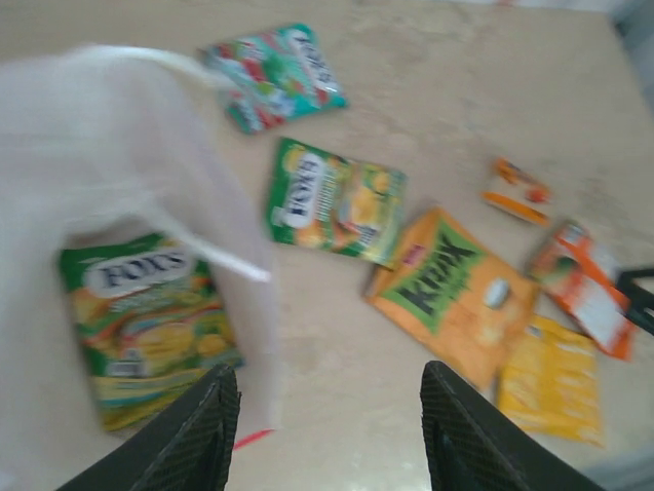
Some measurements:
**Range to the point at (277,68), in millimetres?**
Roughly 496 mm.

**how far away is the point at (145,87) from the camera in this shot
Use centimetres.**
About 47.4 cm.

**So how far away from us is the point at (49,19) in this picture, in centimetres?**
Looks like 46.8 cm.

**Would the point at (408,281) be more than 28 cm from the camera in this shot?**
Yes

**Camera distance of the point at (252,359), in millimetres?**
The depth is 424 mm.

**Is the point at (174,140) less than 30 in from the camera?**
Yes

